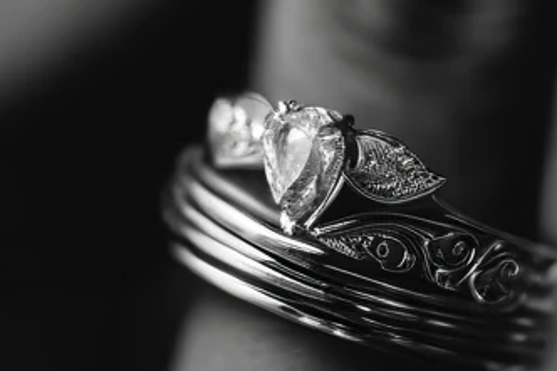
camera depth of the ring located at x=356, y=239	11.0 centimeters
relative depth the spot at pixel x=114, y=125 wrt the pear-shaped gemstone located at x=302, y=160	2.1 centimeters
depth to the spot at pixel x=69, y=256	13.1 centimeters
the spot at pixel x=118, y=306 depth from viewpoint	13.0 centimeters
Distance (the spot at pixel x=462, y=32, the ring located at x=356, y=239)	1.3 centimeters
the spot at pixel x=462, y=32 distance to camera	11.7 centimeters
